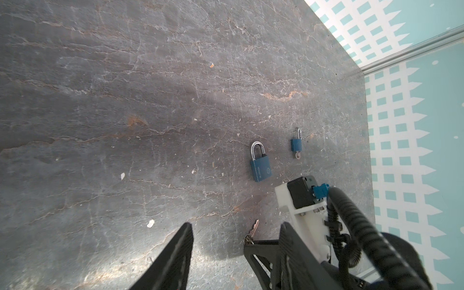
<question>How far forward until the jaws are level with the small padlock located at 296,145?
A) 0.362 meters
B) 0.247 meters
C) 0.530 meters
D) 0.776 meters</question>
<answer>B) 0.247 meters</answer>
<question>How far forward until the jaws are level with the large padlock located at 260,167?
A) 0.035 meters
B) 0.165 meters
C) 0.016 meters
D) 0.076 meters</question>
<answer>B) 0.165 meters</answer>
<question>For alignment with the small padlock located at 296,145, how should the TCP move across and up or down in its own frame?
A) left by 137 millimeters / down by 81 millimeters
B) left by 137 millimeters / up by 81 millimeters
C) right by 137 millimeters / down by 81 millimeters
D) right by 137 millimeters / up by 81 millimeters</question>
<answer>C) right by 137 millimeters / down by 81 millimeters</answer>
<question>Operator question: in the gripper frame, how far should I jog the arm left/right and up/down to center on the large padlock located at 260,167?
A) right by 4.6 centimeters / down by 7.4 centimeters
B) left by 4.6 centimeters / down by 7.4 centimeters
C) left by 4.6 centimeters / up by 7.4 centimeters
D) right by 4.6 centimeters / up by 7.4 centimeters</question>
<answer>A) right by 4.6 centimeters / down by 7.4 centimeters</answer>
